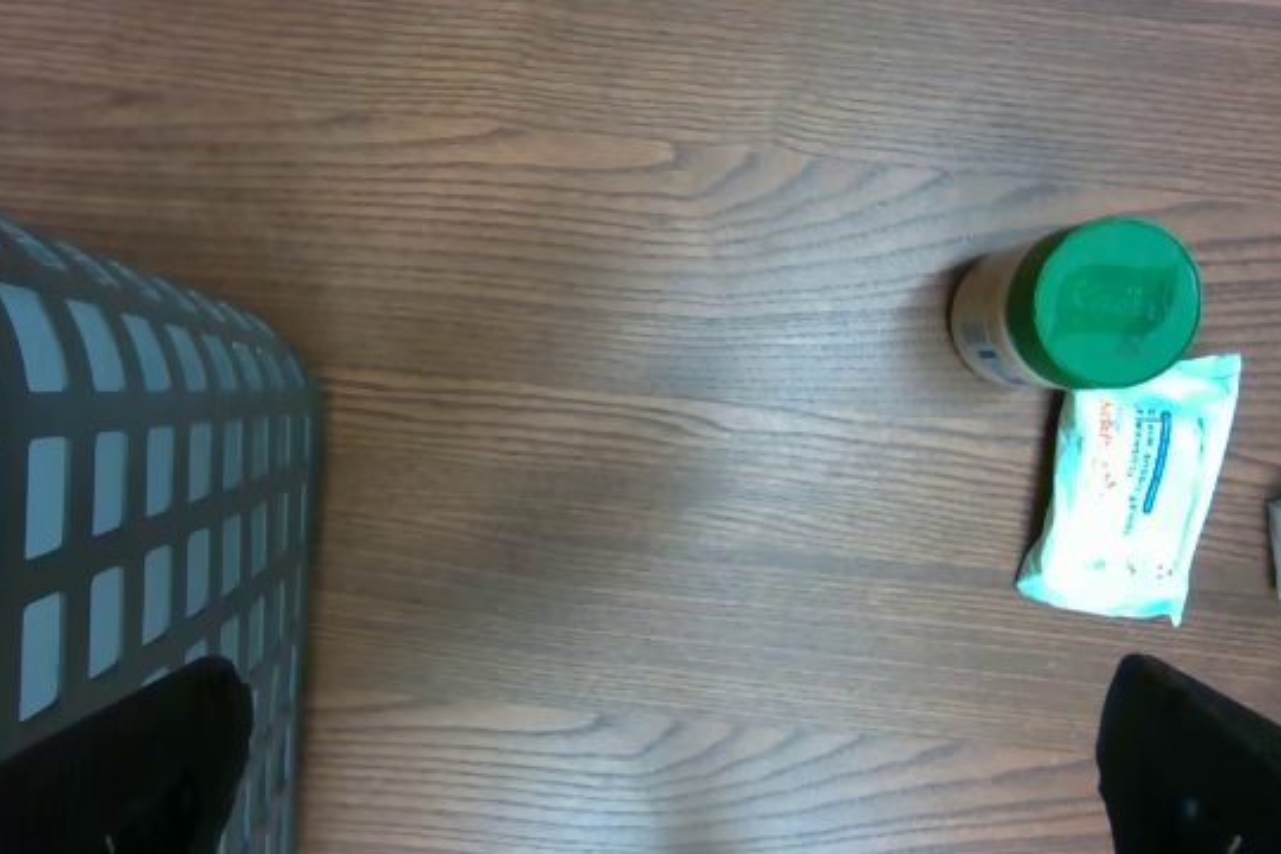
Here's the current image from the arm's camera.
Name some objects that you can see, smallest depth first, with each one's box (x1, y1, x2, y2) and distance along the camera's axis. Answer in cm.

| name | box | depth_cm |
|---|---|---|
| jar with green lid | [951, 218, 1200, 389] | 29.2 |
| small blue white package | [1018, 353, 1241, 626] | 35.4 |

